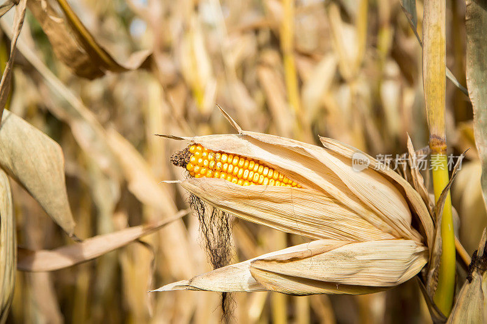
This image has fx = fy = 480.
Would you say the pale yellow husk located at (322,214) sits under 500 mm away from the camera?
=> yes
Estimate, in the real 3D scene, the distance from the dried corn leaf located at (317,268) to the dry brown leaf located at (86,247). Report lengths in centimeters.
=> 26.0 cm
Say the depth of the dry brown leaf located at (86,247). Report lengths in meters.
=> 0.509 m
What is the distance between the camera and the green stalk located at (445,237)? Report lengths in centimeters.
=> 37.8 cm
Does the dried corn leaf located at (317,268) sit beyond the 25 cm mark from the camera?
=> yes
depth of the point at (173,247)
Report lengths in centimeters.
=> 62.5 cm
